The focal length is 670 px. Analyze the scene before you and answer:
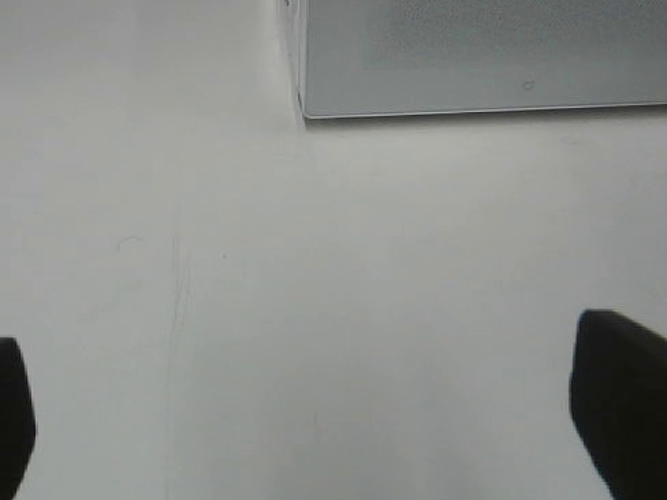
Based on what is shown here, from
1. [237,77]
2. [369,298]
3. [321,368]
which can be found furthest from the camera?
[237,77]

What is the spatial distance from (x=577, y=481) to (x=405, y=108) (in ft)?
0.97

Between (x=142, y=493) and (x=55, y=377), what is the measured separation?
3.59 inches

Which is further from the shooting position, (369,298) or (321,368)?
(369,298)

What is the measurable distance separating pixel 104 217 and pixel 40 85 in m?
0.17

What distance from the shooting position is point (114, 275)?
450mm

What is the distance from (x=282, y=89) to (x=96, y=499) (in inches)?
14.10

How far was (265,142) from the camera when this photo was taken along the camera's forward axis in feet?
1.77

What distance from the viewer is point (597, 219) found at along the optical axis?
0.51 m

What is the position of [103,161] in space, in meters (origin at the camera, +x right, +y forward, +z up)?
(-0.179, 0.515, 0.068)

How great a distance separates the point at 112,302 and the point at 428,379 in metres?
0.21

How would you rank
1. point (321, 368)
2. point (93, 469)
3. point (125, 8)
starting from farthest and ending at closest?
1. point (125, 8)
2. point (321, 368)
3. point (93, 469)

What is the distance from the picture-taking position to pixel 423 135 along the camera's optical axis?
553mm

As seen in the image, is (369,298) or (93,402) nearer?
(93,402)

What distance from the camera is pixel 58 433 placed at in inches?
15.02

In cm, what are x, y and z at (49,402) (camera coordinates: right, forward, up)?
(-16.4, 39.2, -8.8)

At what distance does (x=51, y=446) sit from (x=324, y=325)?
17.2 centimetres

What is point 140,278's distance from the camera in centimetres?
45.0

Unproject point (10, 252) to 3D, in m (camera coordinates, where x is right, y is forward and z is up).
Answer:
(-0.221, 0.456, -0.001)

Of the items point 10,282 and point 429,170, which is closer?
point 10,282

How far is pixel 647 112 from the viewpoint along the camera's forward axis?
0.58 m

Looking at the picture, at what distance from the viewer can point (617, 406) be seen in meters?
0.11

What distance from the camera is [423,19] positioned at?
0.47m
